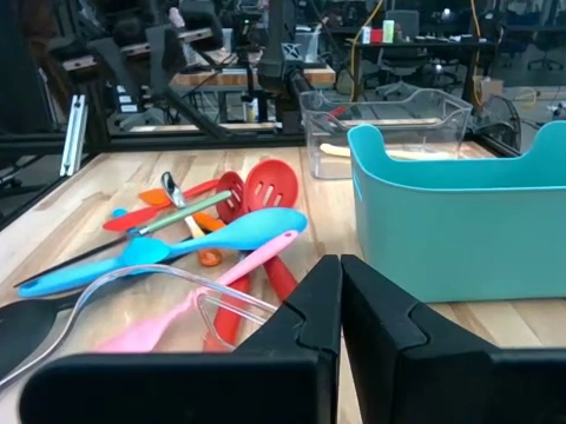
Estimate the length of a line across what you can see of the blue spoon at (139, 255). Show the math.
Real size ~ 25.4 cm
Endpoints: (38, 278), (305, 218)
Size in the image = sqrt((305 - 38)**2 + (278 - 218)**2) = 274 px
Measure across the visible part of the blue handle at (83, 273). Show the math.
Real size ~ 8.8 cm
Endpoints: (19, 291), (119, 264)
Size in the image = sqrt((119 - 19)**2 + (291 - 264)**2) = 104 px
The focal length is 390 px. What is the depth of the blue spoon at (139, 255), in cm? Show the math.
Depth = focal length * real size / size in the image = 390 * 25.4 / 274 = 36.2 cm
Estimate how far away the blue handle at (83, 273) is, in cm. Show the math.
Depth = focal length * real size / size in the image = 390 * 8.8 / 104 = 33.0 cm
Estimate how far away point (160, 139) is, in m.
0.74
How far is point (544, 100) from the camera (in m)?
3.63
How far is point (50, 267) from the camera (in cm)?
39.4
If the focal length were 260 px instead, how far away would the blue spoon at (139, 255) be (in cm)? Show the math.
Depth = focal length * real size / size in the image = 260 * 25.4 / 274 = 24.1 cm
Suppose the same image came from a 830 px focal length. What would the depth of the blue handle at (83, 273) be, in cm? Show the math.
Depth = focal length * real size / size in the image = 830 * 8.8 / 104 = 70.2 cm
